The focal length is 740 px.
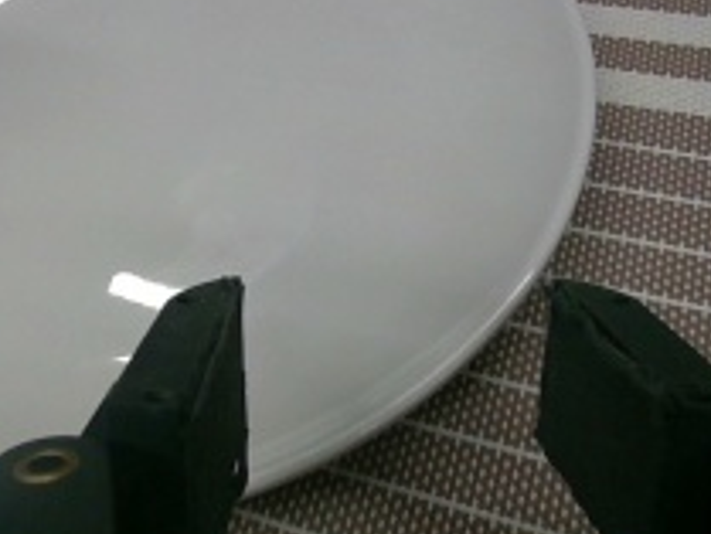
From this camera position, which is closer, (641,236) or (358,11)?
(641,236)

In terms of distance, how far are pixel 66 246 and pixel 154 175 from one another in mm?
27

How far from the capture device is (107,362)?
152 mm

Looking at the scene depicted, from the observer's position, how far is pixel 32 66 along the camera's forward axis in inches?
8.05

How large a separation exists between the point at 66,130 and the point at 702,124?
15.5cm

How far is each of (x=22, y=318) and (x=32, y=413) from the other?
2.6 cm

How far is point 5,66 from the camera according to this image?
8.09 inches

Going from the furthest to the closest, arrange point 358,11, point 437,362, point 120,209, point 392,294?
point 358,11 > point 120,209 > point 392,294 > point 437,362

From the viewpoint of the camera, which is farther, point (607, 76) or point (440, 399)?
point (607, 76)

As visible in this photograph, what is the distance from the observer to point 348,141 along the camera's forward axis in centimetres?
17.6

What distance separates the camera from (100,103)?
0.194 metres

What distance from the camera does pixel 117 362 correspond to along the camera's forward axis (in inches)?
5.98

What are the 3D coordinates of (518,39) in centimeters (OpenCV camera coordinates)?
(3.8, -5.3, 17.3)

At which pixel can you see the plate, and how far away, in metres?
(175, 134), 0.185 metres

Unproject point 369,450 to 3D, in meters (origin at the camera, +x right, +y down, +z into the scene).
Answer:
(0.002, 0.035, 0.140)

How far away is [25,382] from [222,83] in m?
0.090

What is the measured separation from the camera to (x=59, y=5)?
8.53 inches

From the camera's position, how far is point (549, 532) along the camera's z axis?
5.05 inches
